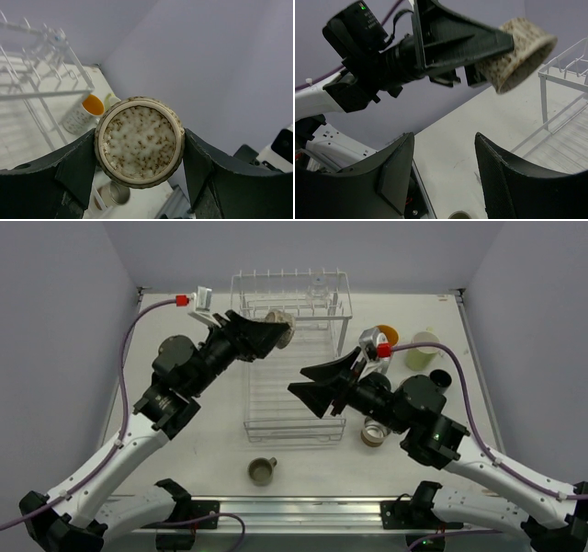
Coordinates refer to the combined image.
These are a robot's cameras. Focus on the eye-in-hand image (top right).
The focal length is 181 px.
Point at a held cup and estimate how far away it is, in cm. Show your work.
Pixel: (519, 50)
Edge pixels: (494, 87), (535, 25)
Size in pixels = √((535 − 494)² + (87 − 25)²) = 74 px
Actual size ≈ 6.3 cm
Distance = focal length × actual size ÷ size in pixels = 181 × 6.3 ÷ 74 = 15.4 cm
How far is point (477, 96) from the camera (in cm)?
82.3
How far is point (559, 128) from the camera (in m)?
0.541
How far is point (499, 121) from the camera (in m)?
0.658
